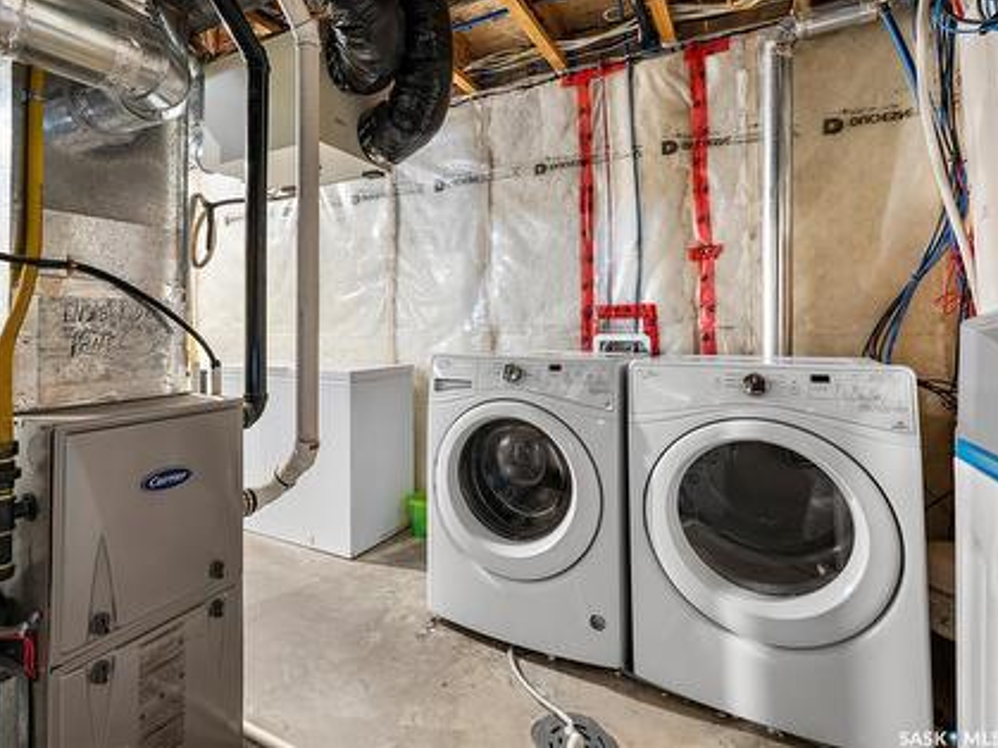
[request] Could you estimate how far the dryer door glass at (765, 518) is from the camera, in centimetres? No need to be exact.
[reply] 164 cm.
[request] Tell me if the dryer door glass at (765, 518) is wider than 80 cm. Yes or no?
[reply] No.
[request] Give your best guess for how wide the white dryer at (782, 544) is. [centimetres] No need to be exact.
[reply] 69 cm.
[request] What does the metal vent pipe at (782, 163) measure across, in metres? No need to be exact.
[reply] 0.09 m.
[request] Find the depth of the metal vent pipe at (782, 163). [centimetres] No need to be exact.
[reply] 200 cm.
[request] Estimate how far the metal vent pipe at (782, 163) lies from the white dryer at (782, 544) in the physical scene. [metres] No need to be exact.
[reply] 1.14 m.
